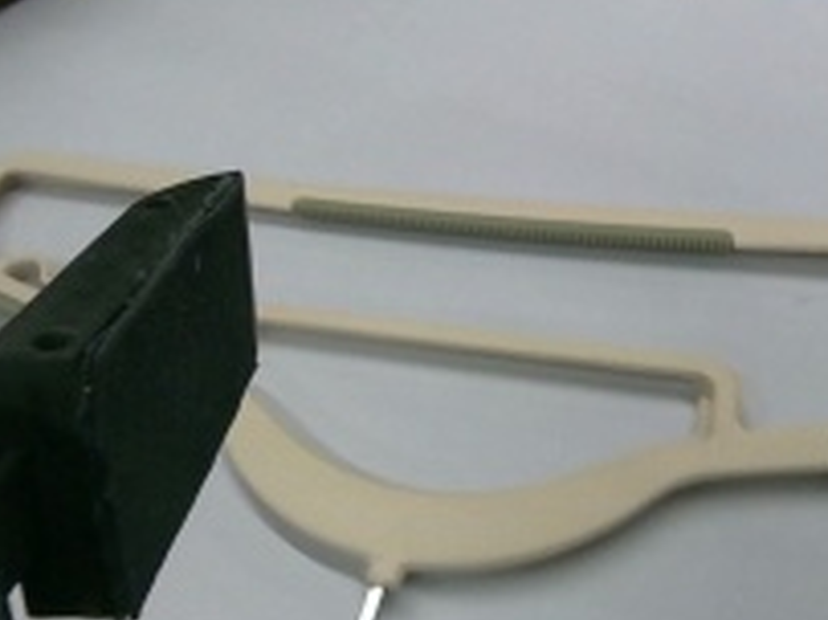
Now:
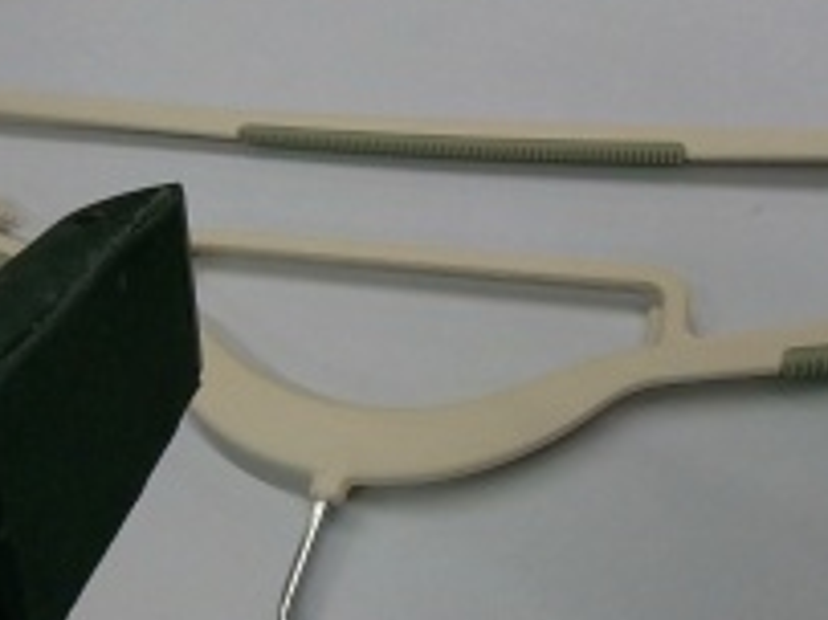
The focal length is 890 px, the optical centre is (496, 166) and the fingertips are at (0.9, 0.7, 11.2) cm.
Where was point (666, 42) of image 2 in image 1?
[710, 128]
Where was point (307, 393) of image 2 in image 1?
[362, 474]
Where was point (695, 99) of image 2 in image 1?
[739, 188]
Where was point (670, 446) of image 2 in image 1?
[723, 542]
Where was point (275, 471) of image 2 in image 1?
[332, 553]
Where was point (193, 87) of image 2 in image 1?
[247, 158]
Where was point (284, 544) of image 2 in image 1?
out of view
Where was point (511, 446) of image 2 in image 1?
[566, 536]
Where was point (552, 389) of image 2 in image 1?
[605, 479]
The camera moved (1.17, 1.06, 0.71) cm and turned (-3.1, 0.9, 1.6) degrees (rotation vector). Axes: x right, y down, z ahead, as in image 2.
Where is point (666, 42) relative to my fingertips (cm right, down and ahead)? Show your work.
In image 1: (710, 128)
Lens distortion: small
Corrected for the turn = (710, 128) rotated by (3.1, -0.9, -1.6) degrees = (694, 74)
Parallax in y = 74 - 42 = 32 px
Pixels from centre = 74 - 166 = -92 px
Depth = (focal length * move down - pixels from centre * move ahead) / parallax = (890 * 1.06 - (-92) * 0.71) / 32 = (943.4 - (-65.32)) / 32 = 1008.72 / 32 = 31.5 cm
Right of the camera = (x - centre x) * depth / focal length = (666 - 496) * 31.5 / 890 = 6.0 cm
Down from the camera = (y - centre y) * depth / focal length = (42 - 166) * 31.5 / 890 = -4.4 cm
From the fingertips = (right, down, depth) - fingertips = (6.0, -4.4, 31.5) - (0.9, 0.7, 11.2) = (5.1, -5.1, 20.3) cm
Is that point where the fingertips would close? no
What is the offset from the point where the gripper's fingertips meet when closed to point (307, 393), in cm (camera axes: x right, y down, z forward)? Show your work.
In image 1: (362, 474)
Lens distortion: small
Corrected for the turn = (362, 474) rotated by (3.1, -0.9, -1.6) degrees = (358, 425)
Parallax in x = 358 - 307 = 51 px
Pixels from centre = 358 - 496 = -138 px
Depth = (focal length * move right - pixels from centre * move ahead) / parallax = (890 * 1.17 - (-138) * 0.71) / 51 = (1041.3 - (-97.98)) / 51 = 1139.28 / 51 = 22.3 cm
Right of the camera = (x - centre x) * depth / focal length = (307 - 496) * 22.3 / 890 = -4.7 cm
Down from the camera = (y - centre y) * depth / focal length = (393 - 166) * 22.3 / 890 = 5.7 cm
From the fingertips = (right, down, depth) - fingertips = (-4.7, 5.7, 22.3) - (0.9, 0.7, 11.2) = (-5.6, 5.0, 11.1) cm
Is that point where the fingertips would close? no
